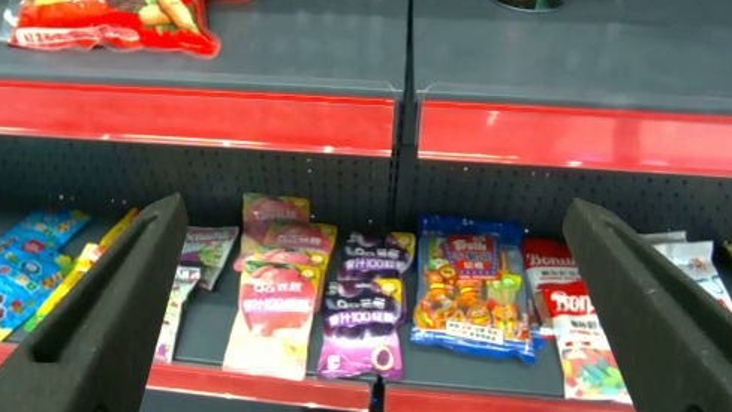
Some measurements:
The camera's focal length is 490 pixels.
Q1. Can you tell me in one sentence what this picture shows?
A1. It shows colourful snack packets lying on dark store shelves with red edges, seen from between the dark jaws of a gripper.

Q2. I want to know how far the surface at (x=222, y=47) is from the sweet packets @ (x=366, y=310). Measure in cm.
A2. 40.3

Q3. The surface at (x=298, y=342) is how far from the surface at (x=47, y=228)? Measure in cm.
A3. 49.4

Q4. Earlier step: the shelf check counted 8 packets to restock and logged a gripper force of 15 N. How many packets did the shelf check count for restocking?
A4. 8 packets

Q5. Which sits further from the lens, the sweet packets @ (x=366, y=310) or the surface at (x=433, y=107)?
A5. sweet packets @ (x=366, y=310)

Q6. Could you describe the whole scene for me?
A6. Dark shelves with red front strips stand against a perforated back panel, and the lower level holds a row of colourful bags, including pink, purple, blue and red ones. A red bag lies on the upper left shelf, and the bottom of a round object shows at the top edge on the right. Two dark gripper fingers reach in from the lower left and right.

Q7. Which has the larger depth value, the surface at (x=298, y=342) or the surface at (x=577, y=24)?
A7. surface at (x=298, y=342)

